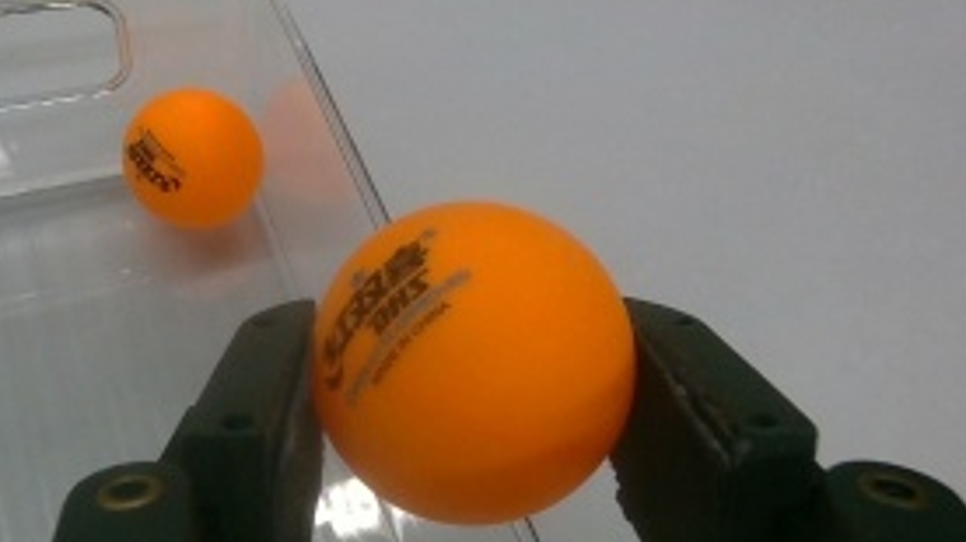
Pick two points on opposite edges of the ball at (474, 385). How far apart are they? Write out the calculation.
Physical span ≈ 3.4 cm
Edge pixels: (474, 204), (474, 522)
Span in pixels = 522 − 204 = 318 px
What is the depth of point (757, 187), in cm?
29.9
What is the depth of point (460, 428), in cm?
7.6
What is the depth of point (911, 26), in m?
0.37
